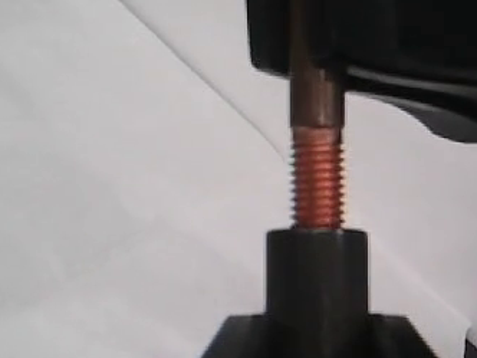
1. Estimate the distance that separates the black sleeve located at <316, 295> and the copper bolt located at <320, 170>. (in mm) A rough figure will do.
22 millimeters.
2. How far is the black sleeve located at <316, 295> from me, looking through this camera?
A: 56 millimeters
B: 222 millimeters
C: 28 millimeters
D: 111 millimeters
D
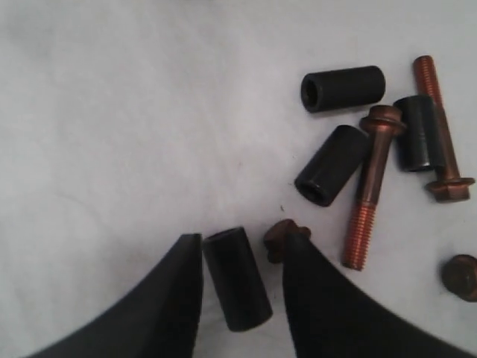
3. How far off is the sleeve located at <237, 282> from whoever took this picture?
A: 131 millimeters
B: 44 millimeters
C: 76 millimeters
A
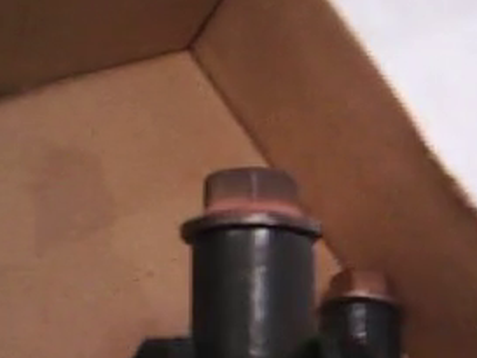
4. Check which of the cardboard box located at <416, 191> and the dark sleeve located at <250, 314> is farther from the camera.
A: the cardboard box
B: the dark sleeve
A
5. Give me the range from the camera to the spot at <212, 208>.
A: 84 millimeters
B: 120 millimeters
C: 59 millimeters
B
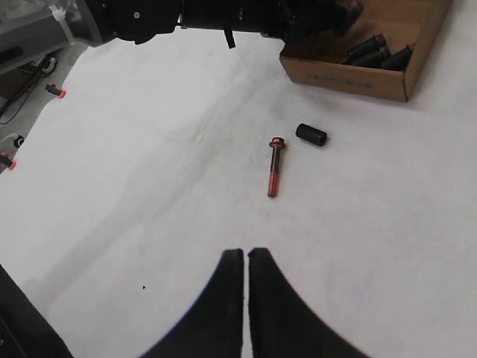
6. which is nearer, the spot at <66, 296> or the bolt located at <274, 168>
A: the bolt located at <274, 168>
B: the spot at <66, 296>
A
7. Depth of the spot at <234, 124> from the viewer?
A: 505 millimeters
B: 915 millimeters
A
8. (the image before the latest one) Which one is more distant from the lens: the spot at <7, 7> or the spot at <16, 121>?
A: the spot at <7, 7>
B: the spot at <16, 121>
B
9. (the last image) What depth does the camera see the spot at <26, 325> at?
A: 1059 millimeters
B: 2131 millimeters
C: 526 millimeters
C
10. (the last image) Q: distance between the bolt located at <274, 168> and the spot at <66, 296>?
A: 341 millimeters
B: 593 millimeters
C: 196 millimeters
A
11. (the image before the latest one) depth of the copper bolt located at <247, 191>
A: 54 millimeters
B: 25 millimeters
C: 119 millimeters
C
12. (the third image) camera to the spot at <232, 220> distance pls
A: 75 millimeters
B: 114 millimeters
B
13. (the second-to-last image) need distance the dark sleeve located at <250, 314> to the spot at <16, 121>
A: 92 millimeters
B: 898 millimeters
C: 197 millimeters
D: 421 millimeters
A
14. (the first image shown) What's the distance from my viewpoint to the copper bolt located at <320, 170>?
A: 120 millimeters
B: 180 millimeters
A
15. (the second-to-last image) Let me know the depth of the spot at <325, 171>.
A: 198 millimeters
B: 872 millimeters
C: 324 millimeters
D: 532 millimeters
A
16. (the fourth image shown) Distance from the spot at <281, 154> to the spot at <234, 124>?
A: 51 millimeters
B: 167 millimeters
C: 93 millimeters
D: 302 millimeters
C
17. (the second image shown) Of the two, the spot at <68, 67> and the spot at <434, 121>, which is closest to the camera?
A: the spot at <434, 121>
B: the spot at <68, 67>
B
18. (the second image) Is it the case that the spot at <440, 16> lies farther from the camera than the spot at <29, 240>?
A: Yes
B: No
A
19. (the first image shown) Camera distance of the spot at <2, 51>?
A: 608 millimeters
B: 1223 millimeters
A
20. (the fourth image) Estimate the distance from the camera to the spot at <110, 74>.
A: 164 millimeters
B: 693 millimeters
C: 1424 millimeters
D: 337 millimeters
B
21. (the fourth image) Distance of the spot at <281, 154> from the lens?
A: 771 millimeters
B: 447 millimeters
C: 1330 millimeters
B
